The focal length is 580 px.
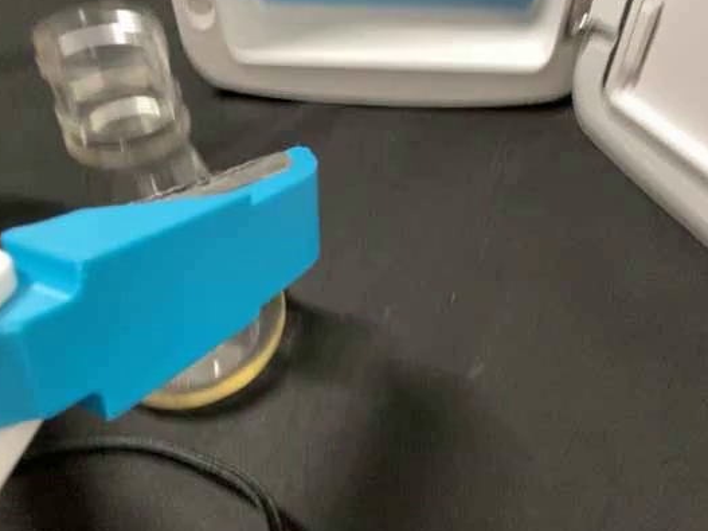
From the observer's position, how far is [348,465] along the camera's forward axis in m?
0.228

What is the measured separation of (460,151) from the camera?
0.391 meters

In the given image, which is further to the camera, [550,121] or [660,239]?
[550,121]

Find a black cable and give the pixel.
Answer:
(246,483)

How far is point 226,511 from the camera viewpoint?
0.701 ft

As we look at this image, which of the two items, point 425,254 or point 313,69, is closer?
point 425,254

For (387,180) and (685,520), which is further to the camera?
(387,180)

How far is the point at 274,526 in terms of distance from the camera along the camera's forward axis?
209mm

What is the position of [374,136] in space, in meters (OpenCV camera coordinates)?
(0.014, -0.089, 0.401)

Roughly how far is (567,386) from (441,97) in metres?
0.227

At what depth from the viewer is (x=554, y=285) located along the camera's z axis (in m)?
0.304

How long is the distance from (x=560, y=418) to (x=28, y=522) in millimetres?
206

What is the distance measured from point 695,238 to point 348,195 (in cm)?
19.8

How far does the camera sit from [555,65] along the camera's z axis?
392mm

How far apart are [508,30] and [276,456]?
13.20 inches

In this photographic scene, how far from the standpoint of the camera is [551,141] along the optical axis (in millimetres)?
401

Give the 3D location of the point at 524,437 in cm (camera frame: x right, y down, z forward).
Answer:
(6.9, 6.9, 24.0)

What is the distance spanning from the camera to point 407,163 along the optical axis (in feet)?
1.246
